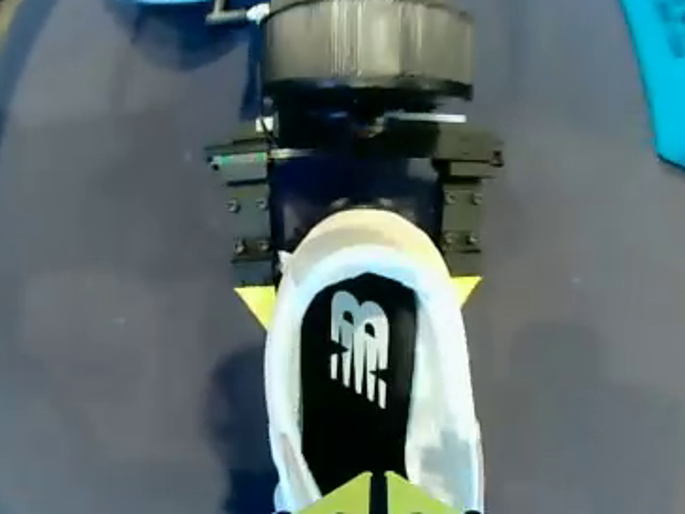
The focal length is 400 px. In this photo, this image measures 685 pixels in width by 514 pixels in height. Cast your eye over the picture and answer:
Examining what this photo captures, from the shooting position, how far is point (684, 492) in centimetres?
22.5

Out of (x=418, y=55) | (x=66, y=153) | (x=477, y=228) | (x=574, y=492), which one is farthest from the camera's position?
(x=66, y=153)

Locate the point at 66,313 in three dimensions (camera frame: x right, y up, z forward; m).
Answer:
(-0.202, -0.030, 0.237)

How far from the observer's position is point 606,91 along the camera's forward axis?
259 millimetres

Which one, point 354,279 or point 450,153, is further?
point 354,279

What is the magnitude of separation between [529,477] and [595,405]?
2.90 inches

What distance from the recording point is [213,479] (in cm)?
22.7

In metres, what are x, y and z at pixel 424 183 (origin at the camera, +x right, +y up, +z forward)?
(0.051, 0.048, 0.247)

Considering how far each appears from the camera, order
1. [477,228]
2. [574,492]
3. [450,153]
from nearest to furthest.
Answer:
[450,153] → [477,228] → [574,492]

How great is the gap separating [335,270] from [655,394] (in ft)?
0.973

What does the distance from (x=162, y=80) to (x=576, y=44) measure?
0.329 metres

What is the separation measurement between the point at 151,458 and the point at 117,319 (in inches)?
3.90

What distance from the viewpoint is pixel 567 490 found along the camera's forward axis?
0.227 meters

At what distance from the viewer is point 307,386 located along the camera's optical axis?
7.58 inches

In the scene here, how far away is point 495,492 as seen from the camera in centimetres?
22.8

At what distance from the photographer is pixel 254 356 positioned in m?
0.236

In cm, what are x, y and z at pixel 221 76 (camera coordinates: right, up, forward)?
(-8.7, 13.1, 25.4)

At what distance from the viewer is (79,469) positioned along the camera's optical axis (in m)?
0.225

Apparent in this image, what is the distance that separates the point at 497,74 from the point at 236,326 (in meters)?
0.253

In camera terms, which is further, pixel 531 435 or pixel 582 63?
pixel 582 63

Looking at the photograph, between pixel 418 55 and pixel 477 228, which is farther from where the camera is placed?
pixel 477 228

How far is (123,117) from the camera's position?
250 millimetres

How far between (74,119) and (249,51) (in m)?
0.147
